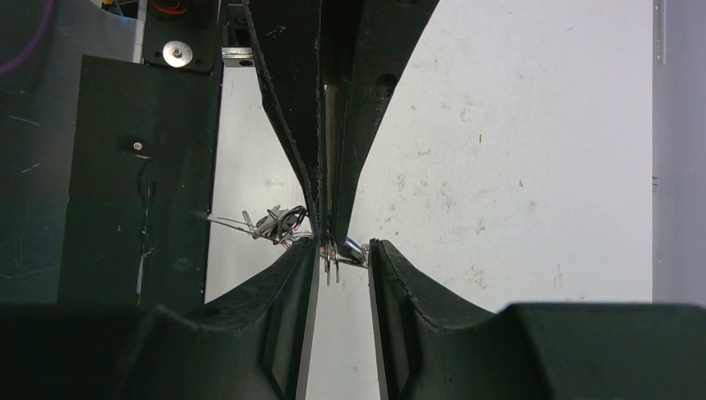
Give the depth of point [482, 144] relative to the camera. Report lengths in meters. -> 0.509 m.
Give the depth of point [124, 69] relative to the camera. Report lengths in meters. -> 0.371 m.
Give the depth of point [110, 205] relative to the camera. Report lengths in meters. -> 0.362 m.
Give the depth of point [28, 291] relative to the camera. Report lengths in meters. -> 0.340 m.
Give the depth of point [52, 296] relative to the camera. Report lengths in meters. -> 0.345 m.
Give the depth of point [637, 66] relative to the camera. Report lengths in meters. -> 0.619 m.
